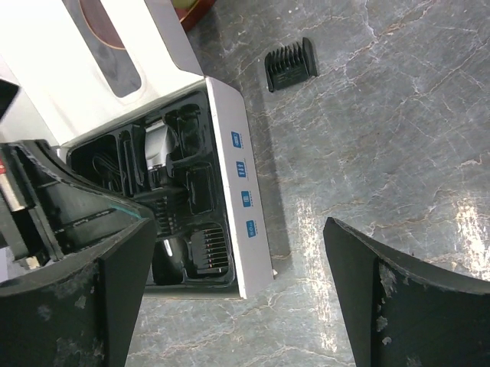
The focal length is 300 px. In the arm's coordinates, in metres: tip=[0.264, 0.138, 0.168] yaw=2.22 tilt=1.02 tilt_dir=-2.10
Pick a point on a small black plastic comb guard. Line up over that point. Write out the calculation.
Small black plastic comb guard: at (289, 65)
Going straight down, the gripper lands at: (329, 210)
Error right in the picture ≈ -0.031 m
Error up in the picture ≈ 0.141 m
Picture right, in the arm's axes = (cos(yaw), sin(yaw)) = (cos(2.22), sin(2.22)) = (-0.605, 0.797)
Picture up, in the arm's axes = (-sin(yaw), cos(yaw)) = (-0.797, -0.605)
Move = error right × picture right + error up × picture up = -0.031 × (-0.605, 0.797) + 0.141 × (-0.797, -0.605) = (-0.094, -0.110) m
New position = tip + move = (0.264, 0.138) + (-0.094, -0.110) = (0.170, 0.028) m
Distance to move = √((-0.094)² + (-0.110)²) = 0.145 m
Lined up before the move (within 0.02 m)? 0.145 ≥ 0.02, so no
